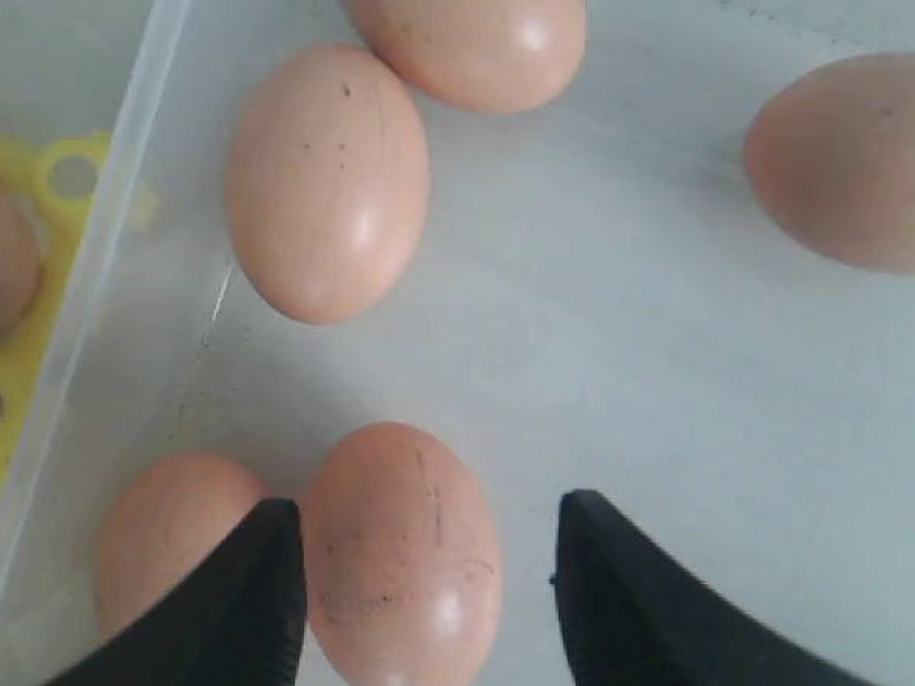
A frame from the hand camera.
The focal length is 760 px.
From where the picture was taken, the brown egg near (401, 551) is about 15 cm away.
